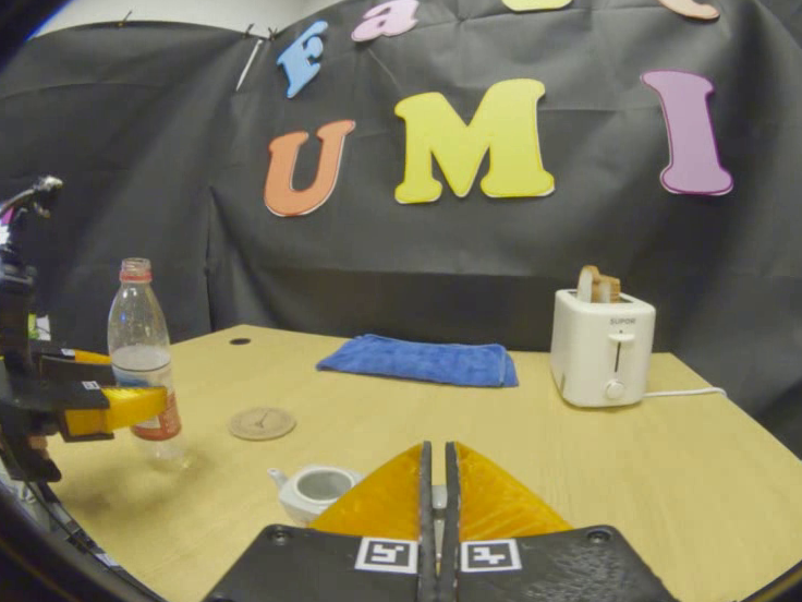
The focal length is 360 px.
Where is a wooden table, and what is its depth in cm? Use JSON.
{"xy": [704, 470], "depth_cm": 27.2}
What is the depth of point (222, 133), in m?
1.057
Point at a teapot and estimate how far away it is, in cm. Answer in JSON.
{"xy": [315, 490], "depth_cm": 23.2}
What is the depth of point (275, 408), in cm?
47.0
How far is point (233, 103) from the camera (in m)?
1.021
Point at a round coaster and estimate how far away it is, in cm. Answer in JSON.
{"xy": [262, 423], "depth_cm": 41.5}
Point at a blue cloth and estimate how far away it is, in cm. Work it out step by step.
Location: (420, 361)
Edge pixels: (333, 353), (515, 368)
Apparent span = √((515 - 333)² + (368 - 353)²) = 183 px
Real span ≈ 35.6 cm
Depth = focal length × real span / apparent span = 360 × 35.6 / 183 = 70.0 cm
